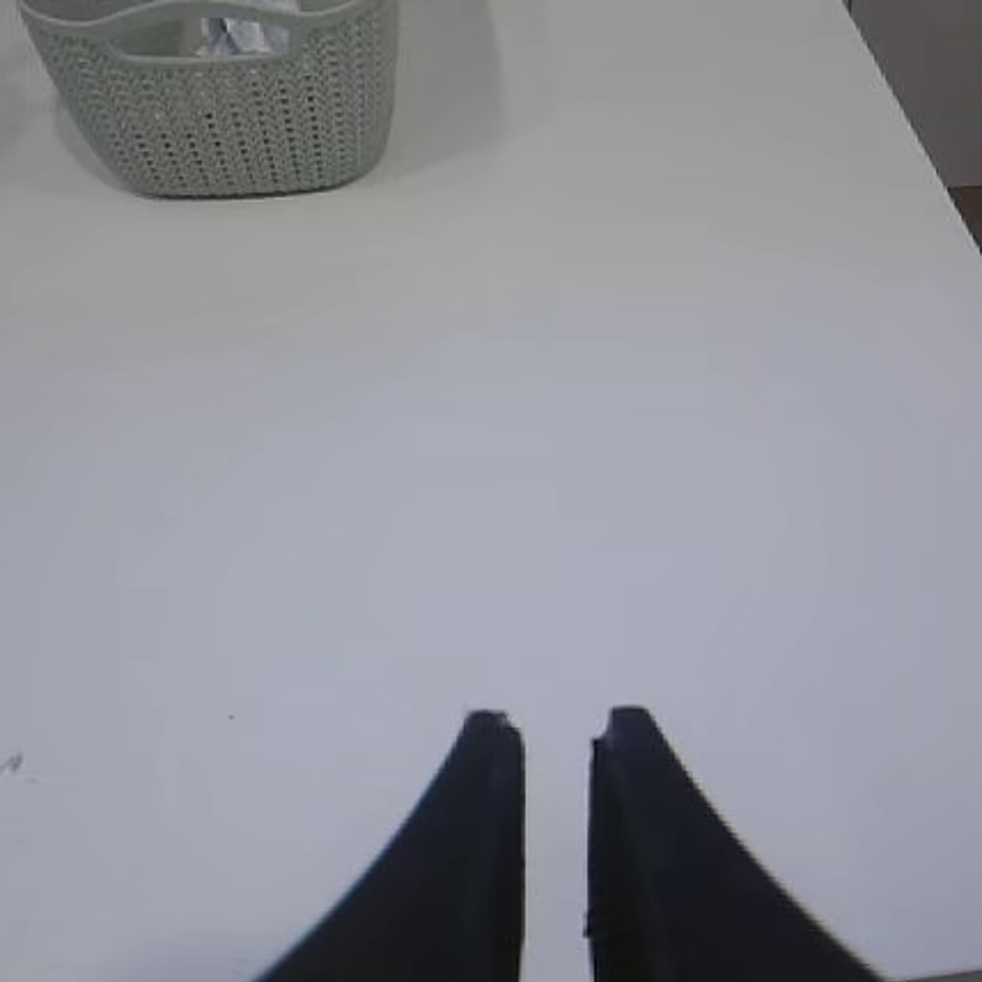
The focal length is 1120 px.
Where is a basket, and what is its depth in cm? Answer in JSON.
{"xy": [182, 125], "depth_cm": 46.7}
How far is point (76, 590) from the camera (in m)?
0.38
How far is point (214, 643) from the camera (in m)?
0.37
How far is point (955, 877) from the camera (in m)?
0.33
